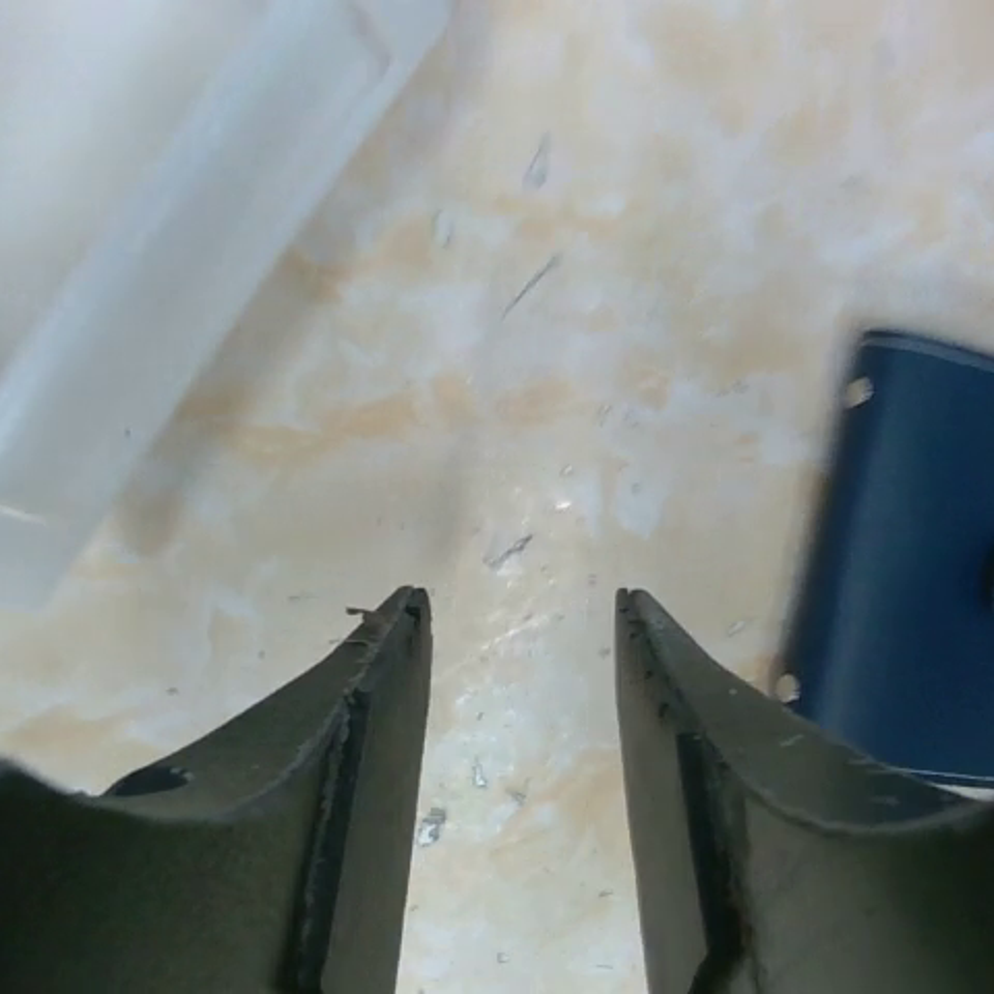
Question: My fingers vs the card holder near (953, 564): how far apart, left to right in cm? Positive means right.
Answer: 10.3

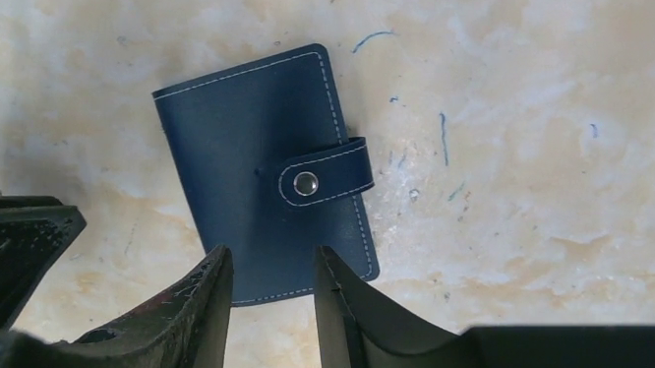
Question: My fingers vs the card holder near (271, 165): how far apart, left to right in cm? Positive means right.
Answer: -0.2

